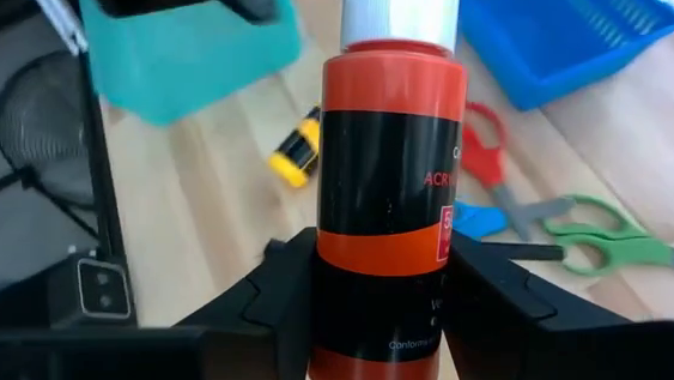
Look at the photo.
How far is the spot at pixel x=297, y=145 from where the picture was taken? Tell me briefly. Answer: The spot at pixel x=297, y=145 sits 30.6 cm from the camera.
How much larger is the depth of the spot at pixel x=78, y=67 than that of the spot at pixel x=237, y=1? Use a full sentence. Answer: Depth-wise, the spot at pixel x=78, y=67 exceeds the spot at pixel x=237, y=1 by 30.5 cm.
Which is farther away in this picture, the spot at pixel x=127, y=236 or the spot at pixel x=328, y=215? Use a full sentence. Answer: Of the spot at pixel x=127, y=236 and the spot at pixel x=328, y=215, the one with the larger depth is the spot at pixel x=127, y=236.
